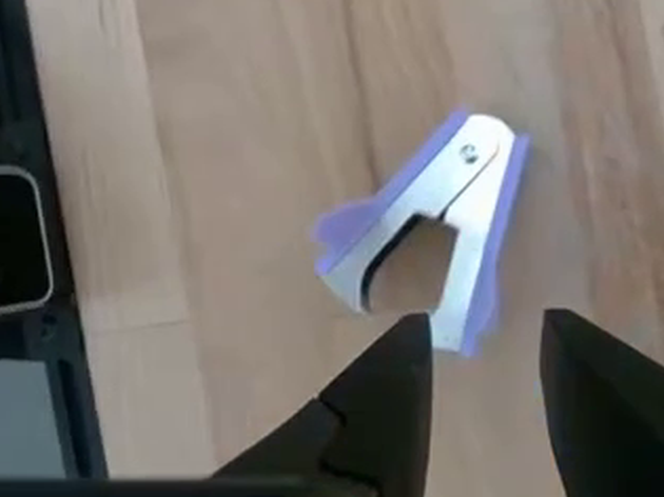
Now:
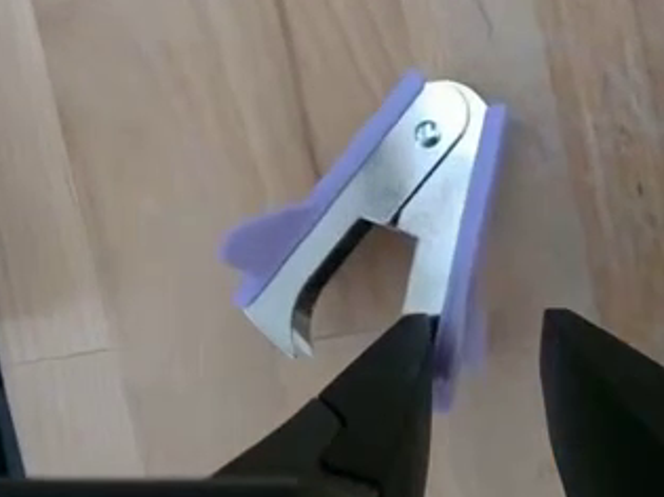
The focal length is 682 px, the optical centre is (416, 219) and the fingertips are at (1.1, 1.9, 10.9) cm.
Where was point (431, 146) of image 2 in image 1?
[471, 163]
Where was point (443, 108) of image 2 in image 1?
[481, 136]
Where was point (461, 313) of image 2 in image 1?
[487, 292]
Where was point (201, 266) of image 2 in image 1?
[277, 252]
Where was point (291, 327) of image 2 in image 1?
[360, 293]
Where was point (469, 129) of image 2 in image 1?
[499, 152]
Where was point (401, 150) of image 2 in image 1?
[448, 165]
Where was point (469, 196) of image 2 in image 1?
[498, 203]
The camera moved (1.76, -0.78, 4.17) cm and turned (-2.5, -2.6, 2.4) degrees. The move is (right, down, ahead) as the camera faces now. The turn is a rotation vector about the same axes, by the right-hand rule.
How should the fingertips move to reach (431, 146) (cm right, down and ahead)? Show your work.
Match in image 1: (471, 163)
Lens distortion: small
Corrected for the turn = (471, 163) rotated by (2.5, 2.6, -2.4) degrees = (500, 130)
Parallax in x = 500 − 431 = 69 px
Pixels from centre = 500 − 416 = 84 px
Depth = (focal length × move right − pixels from centre × move ahead) ÷ parallax = (682 × 1.76 − 84 × 4.17) ÷ 69 = (1200.32 − 350.28) ÷ 69 = 850.04 ÷ 69 = 12.3 cm
Right of the camera = (x − centre x) × depth ÷ focal length = (431 − 416) × 12.3 ÷ 682 = 0.3 cm
Down from the camera = (y − centre y) × depth ÷ focal length = (146 − 219) × 12.3 ÷ 682 = -1.3 cm
From the fingertips = (right, down, depth) − fingertips = (0.3, -1.3, 12.3) − (1.1, 1.9, 10.9) = (-0.8, -3.2, 1.4) cm
Is that point where the fingertips would close? no
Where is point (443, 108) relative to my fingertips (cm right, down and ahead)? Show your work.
Match in image 1: (481, 136)
Lens distortion: small
Corrected for the turn = (481, 136) rotated by (2.5, 2.6, -2.4) degrees = (509, 102)
Parallax in x = 509 − 443 = 66 px
Pixels from centre = 509 − 416 = 93 px
Depth = (focal length × move right − pixels from centre × move ahead) ÷ parallax = (682 × 1.76 − 93 × 4.17) ÷ 66 = (1200.32 − 387.81) ÷ 66 = 812.51 ÷ 66 = 12.3 cm
Right of the camera = (x − centre x) × depth ÷ focal length = (443 − 416) × 12.3 ÷ 682 = 0.5 cm
Down from the camera = (y − centre y) × depth ÷ focal length = (108 − 219) × 12.3 ÷ 682 = -2.0 cm
From the fingertips = (right, down, depth) − fingertips = (0.5, -2.0, 12.3) − (1.1, 1.9, 10.9) = (-0.6, -3.9, 1.4) cm
Is that point where the fingertips would close? no
